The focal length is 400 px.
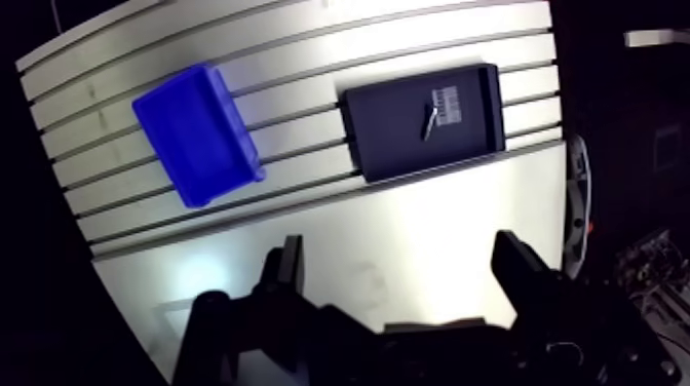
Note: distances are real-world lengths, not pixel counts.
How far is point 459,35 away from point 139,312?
0.674m

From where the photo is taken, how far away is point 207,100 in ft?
1.614

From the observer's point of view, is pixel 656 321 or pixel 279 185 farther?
pixel 656 321

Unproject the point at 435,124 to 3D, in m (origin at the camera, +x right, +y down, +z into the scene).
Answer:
(0.145, -0.100, 0.524)

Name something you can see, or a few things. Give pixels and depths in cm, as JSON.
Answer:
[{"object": "bolt", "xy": [426, 121], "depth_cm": 51.8}, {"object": "worktop", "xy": [411, 246], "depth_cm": 59.2}, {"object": "tray", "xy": [380, 133], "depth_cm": 52.3}, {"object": "bin", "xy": [195, 133], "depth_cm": 50.9}]

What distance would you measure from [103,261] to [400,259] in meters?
0.483

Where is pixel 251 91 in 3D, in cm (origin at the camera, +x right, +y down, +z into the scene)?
(-10.4, -13.9, 50.0)

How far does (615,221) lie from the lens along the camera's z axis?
1761 mm

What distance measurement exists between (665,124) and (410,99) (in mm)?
2071

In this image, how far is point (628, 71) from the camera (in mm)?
1442

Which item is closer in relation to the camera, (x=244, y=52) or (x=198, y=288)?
(x=244, y=52)

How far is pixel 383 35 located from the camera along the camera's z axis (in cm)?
47.8

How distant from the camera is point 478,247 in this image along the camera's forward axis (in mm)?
603

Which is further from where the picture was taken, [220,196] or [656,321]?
[656,321]

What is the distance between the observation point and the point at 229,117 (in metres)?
0.441

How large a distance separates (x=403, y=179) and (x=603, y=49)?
1563mm

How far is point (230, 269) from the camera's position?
0.585m

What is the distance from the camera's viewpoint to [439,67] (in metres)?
0.499
